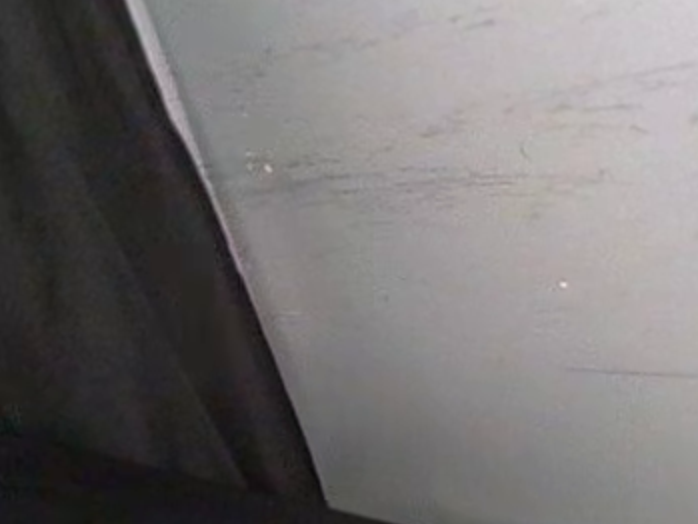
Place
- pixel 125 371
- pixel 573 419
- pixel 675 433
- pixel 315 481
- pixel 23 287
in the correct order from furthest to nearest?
pixel 315 481, pixel 125 371, pixel 23 287, pixel 573 419, pixel 675 433

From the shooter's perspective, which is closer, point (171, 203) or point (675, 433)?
point (675, 433)

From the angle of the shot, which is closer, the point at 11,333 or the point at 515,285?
the point at 515,285

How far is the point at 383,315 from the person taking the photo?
877 millimetres

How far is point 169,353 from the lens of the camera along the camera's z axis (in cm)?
97.8

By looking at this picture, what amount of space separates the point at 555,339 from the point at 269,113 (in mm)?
379

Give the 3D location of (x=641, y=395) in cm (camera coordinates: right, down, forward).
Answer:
(27.7, 12.6, 72.0)

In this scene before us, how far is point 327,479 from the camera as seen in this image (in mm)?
1068

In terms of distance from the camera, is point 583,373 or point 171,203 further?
point 171,203

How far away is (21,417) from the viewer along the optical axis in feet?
3.010

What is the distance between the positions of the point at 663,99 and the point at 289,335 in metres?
0.544

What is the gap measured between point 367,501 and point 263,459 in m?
0.152

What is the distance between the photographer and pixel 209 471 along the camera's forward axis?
3.315 feet

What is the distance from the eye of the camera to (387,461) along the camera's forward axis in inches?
38.53

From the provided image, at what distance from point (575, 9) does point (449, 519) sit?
24.39 inches

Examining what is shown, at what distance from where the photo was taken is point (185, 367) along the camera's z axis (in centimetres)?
98.4

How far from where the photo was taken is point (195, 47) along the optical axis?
2.884ft

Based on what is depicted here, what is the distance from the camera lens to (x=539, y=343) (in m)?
0.765

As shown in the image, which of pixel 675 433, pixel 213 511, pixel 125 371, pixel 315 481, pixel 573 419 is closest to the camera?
pixel 213 511

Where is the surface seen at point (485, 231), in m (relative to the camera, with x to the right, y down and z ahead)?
(0.130, -0.028, 0.750)

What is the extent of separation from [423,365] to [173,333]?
312 mm

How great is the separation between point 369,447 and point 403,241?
312 mm

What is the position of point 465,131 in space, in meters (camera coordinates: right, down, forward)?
(0.106, -0.117, 0.721)
